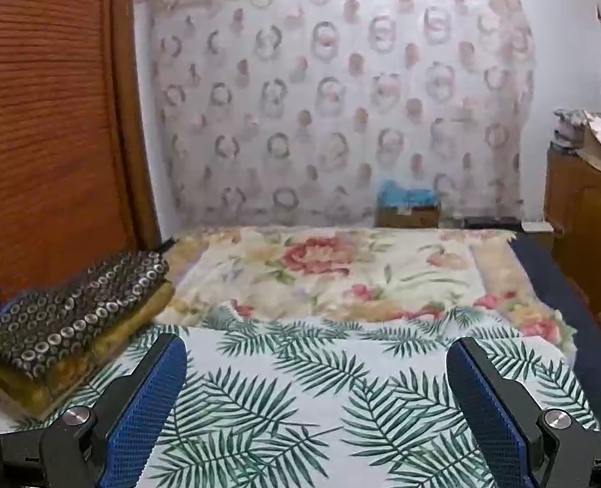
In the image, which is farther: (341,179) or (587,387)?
(341,179)

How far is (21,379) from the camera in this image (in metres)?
0.312

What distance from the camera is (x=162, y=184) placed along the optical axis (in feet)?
7.595

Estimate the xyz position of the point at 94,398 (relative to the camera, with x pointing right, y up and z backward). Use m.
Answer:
(-0.237, -0.177, -0.366)

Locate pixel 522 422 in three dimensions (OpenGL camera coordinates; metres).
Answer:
(0.049, -0.040, -0.068)

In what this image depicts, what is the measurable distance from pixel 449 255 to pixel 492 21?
4.530 ft

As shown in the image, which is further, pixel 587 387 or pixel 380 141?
pixel 380 141

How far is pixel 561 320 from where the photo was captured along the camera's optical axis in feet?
2.599

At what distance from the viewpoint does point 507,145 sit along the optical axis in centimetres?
183.0

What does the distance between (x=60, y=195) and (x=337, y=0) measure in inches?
65.25

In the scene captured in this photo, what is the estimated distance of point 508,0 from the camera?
1527 mm

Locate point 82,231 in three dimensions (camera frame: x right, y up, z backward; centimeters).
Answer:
(-71.9, 3.6, -111.0)

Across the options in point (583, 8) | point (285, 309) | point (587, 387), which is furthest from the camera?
point (583, 8)

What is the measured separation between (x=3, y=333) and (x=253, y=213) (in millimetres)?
1921

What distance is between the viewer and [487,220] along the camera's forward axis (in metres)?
1.957

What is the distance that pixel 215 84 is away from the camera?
6.633ft

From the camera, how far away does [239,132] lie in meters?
2.108

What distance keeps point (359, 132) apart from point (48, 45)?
5.186ft

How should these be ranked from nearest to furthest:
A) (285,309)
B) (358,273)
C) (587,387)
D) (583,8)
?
1. (587,387)
2. (285,309)
3. (358,273)
4. (583,8)

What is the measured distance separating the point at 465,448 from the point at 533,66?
210.6 centimetres

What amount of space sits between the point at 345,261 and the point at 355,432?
962 mm

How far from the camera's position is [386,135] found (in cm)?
197.9

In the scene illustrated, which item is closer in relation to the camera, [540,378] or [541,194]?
[540,378]
